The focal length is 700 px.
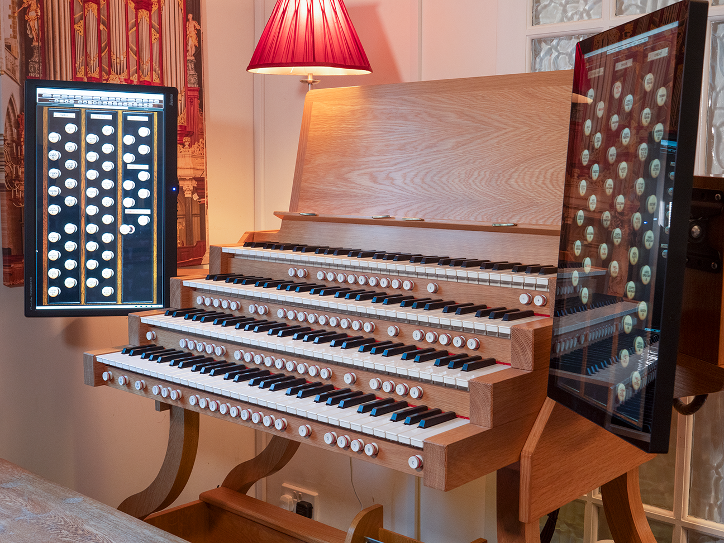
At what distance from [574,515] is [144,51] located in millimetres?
2393

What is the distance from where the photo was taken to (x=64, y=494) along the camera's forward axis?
1.53 metres

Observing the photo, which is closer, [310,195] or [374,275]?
[374,275]

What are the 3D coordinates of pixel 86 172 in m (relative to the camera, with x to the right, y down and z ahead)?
(-0.90, -0.32, 2.29)

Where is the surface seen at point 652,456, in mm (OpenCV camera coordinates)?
(829, 529, 1999)

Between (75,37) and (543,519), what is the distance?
246 centimetres

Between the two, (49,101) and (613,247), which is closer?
(613,247)

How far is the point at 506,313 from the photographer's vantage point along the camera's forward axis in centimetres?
162

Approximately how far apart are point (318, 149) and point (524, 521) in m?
1.46

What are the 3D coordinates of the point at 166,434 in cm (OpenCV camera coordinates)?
(-85, 71, 305)

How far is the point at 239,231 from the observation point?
3283 mm

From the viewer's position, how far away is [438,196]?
2102mm

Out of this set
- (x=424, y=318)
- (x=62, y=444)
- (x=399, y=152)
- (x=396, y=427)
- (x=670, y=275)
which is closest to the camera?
(x=670, y=275)

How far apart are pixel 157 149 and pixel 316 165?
538 millimetres

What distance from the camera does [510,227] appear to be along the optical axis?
182cm

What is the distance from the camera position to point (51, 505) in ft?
4.81

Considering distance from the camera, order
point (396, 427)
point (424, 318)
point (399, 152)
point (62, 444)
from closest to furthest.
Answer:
point (396, 427) < point (424, 318) < point (399, 152) < point (62, 444)

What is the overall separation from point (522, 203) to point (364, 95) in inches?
29.3

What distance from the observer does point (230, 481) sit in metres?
2.65

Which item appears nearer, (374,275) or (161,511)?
(374,275)

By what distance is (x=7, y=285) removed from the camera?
2404mm

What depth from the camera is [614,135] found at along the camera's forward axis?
1283 mm

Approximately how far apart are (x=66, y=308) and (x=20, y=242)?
0.35 m
